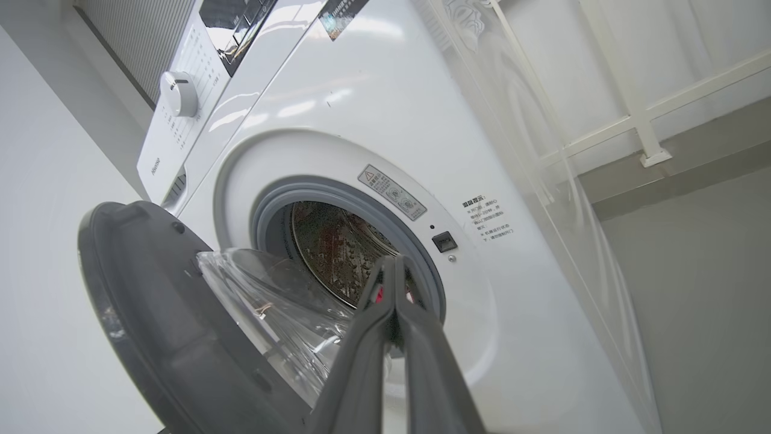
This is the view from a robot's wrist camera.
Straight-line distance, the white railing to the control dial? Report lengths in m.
1.079 m
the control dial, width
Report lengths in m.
0.046 m
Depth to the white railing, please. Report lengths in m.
0.812 m
